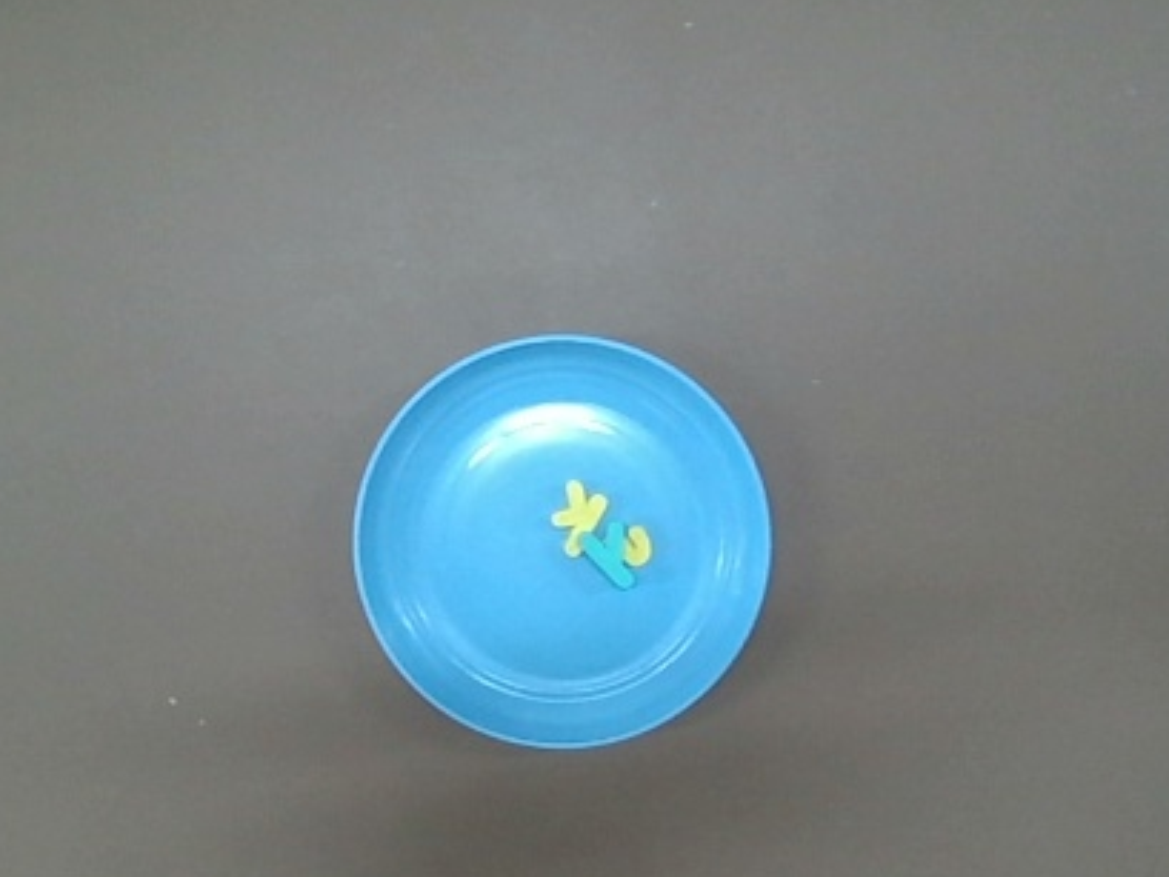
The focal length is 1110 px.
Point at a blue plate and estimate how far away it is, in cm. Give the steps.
Pixel: (558, 524)
Endpoints: (355, 542), (770, 542)
Span in pixels = 770 - 355 = 415 px
True span ≈ 19.7 cm
Depth = focal length * true span / span in pixels = 1110 * 19.7 / 415 = 52.7 cm
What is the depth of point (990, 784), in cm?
56.3
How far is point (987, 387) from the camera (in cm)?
54.4
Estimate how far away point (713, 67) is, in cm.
52.8
